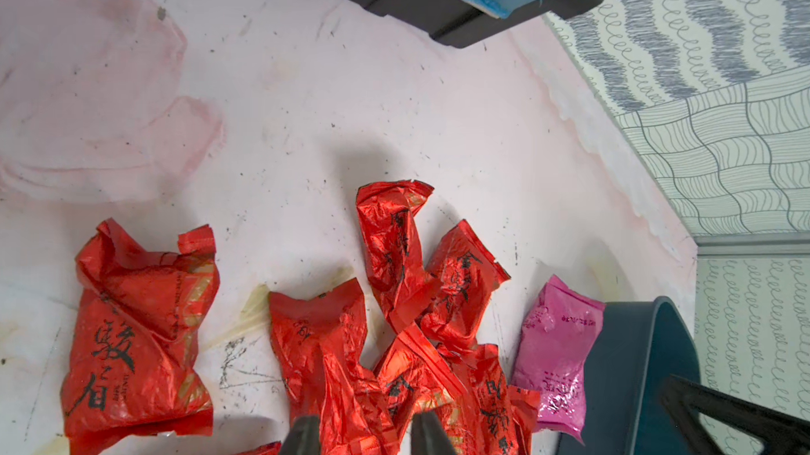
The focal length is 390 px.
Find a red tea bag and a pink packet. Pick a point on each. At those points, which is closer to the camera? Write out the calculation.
Red tea bag: pixel (320, 329), depth ~ 20.0 cm
Pink packet: pixel (564, 321), depth ~ 34.1 cm
Compare the depths: 20.0 < 34.1
Closer: red tea bag
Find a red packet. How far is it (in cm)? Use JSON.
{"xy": [131, 389], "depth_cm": 14.9}
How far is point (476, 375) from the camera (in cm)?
28.5
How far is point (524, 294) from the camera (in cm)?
36.9
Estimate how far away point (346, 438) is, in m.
0.206
